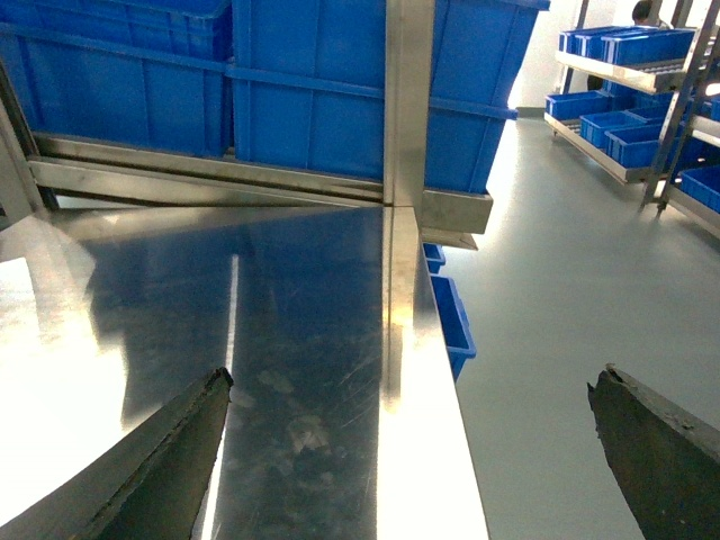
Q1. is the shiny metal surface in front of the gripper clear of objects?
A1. yes, there's nothing sitting on it.

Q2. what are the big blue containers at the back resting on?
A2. a metal shelf

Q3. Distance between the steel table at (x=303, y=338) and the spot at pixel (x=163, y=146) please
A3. 23.1in.

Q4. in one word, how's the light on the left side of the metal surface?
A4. overexposed

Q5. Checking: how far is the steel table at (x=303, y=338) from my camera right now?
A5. 17.8in.

